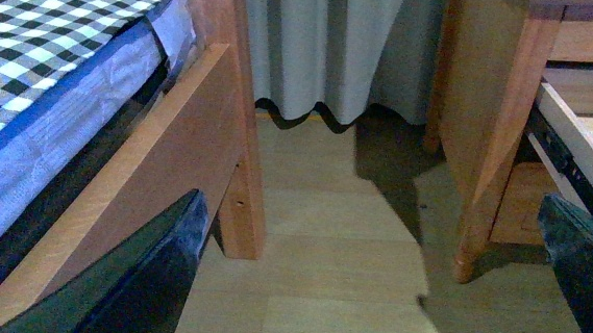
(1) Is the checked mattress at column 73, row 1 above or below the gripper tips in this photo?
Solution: Above
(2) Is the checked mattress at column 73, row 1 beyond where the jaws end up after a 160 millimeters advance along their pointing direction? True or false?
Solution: True
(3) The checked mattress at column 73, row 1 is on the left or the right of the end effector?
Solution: left
